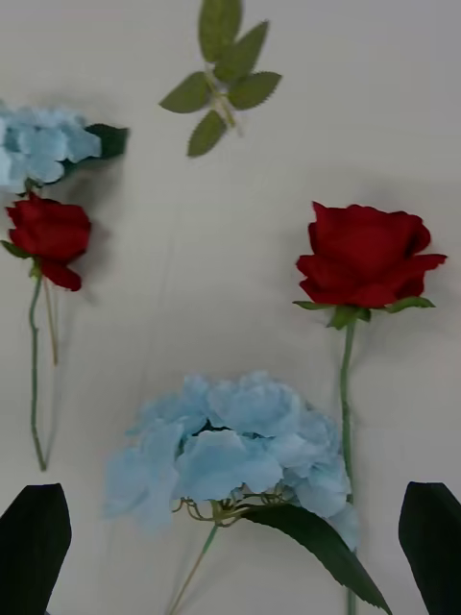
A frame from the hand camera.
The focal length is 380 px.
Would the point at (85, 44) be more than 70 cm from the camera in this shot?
no

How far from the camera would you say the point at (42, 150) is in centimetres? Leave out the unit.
35.7

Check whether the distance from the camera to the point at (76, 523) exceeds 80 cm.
no

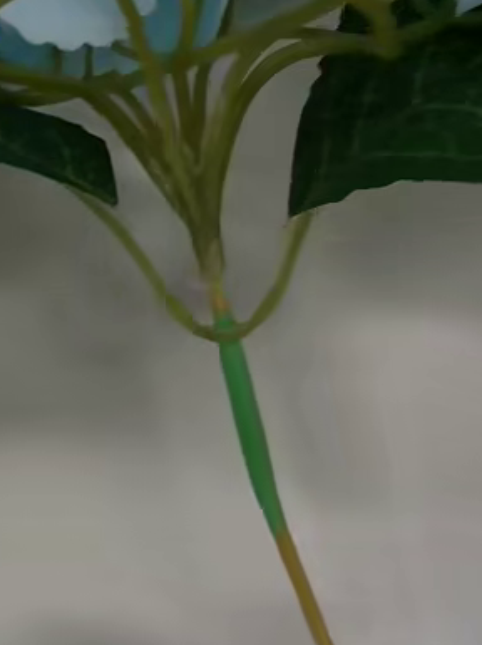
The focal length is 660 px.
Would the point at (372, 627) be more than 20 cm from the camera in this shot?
no

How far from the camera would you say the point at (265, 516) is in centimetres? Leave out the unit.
13.7

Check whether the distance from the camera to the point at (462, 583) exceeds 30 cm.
no

